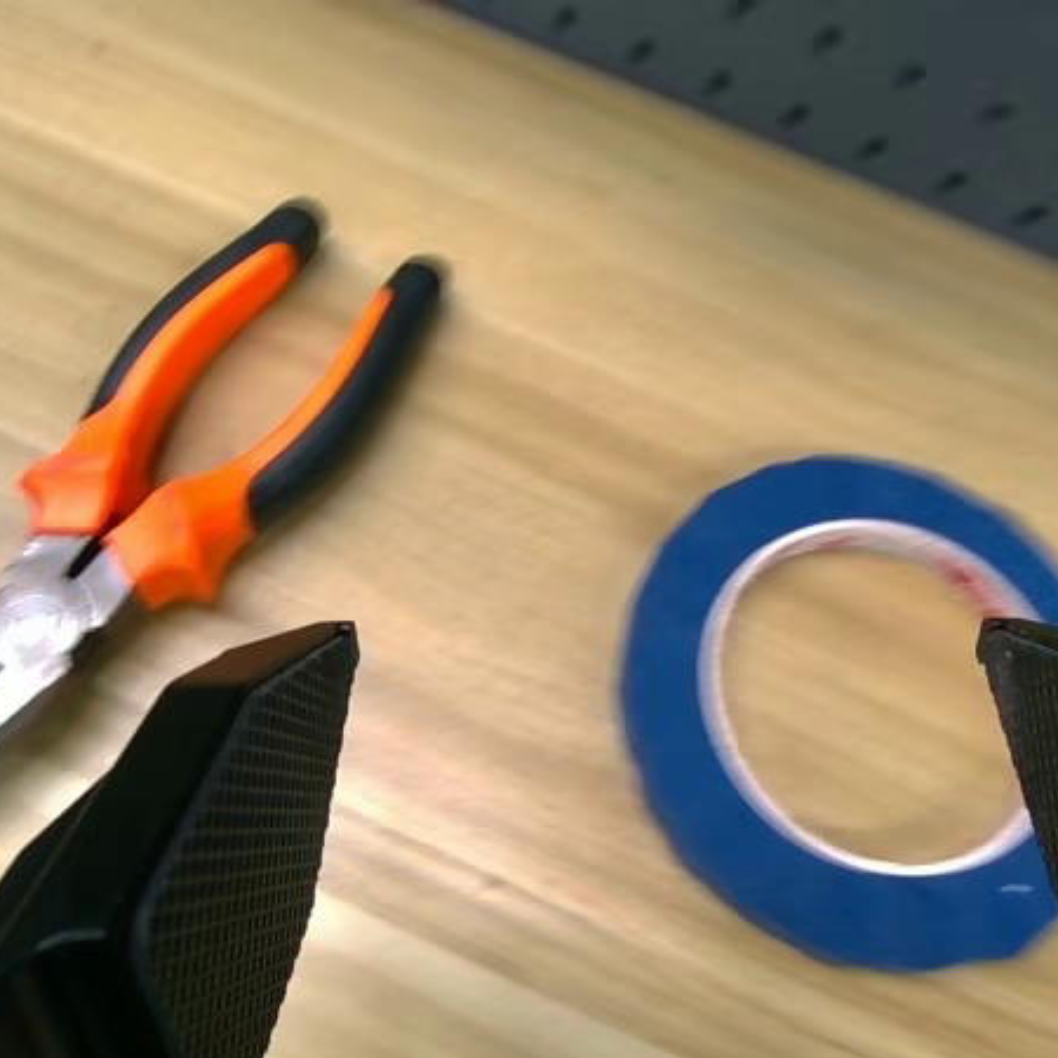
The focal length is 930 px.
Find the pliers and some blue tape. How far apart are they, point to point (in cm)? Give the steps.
Pliers: at (121, 541), depth ≈ 17.8 cm
Blue tape: at (847, 906), depth ≈ 18.4 cm
Gap across the image ≈ 16.0 cm
Depth gap = 18.4 − 17.8 = 0.6 cm
Total distance = √(gap across the image² + depth gap²) = √(16.0² + 0.6²) = 16.0 cm
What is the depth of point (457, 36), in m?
0.267
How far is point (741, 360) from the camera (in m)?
0.239
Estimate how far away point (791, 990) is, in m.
0.179
